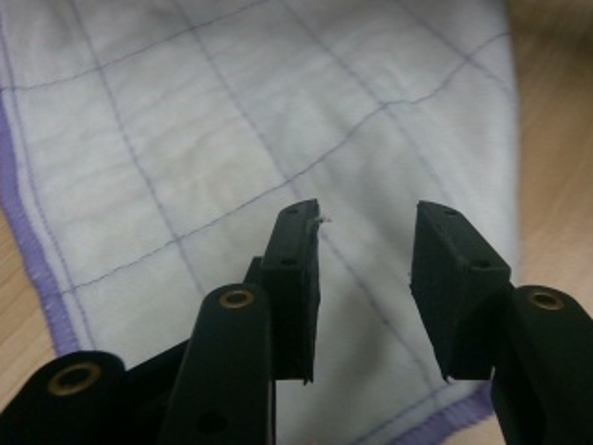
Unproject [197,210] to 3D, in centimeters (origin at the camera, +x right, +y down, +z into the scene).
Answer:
(-3.6, -0.4, 15.2)

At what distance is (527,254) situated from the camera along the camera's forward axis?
0.432 ft

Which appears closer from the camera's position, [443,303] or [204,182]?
[443,303]

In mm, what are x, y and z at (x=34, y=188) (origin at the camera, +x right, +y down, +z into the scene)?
(-101, -13, 163)

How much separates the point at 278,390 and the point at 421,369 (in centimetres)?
4.3

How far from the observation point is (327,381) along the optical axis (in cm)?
12.0

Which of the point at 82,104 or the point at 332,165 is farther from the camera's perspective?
the point at 82,104

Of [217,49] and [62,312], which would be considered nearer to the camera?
[62,312]

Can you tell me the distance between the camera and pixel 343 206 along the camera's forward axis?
14.6 cm

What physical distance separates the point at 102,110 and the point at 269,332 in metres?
0.152

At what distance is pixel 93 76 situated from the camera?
18.8cm

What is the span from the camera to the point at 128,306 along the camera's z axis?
13.8 centimetres

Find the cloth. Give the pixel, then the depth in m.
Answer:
(215, 139), 0.165 m

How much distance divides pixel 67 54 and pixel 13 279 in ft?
0.361

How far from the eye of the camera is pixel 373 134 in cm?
15.8

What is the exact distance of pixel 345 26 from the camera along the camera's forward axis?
0.187 meters

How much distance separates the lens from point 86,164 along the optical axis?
0.546ft
